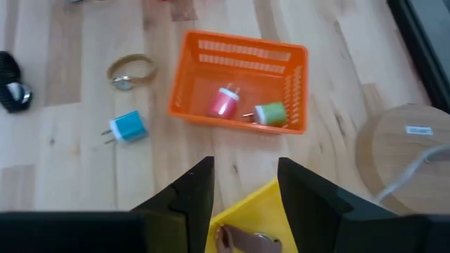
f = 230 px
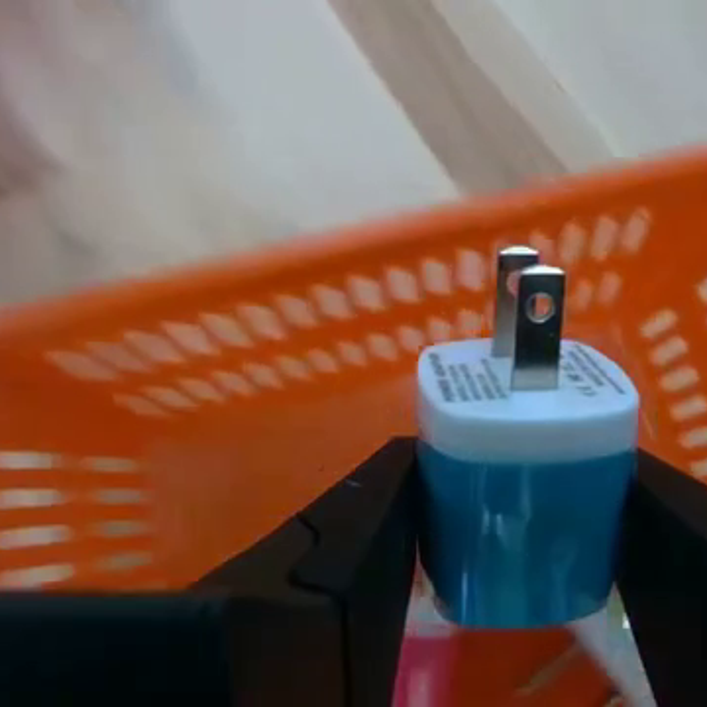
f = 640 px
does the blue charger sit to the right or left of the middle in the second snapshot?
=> right
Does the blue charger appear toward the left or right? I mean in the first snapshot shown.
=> left
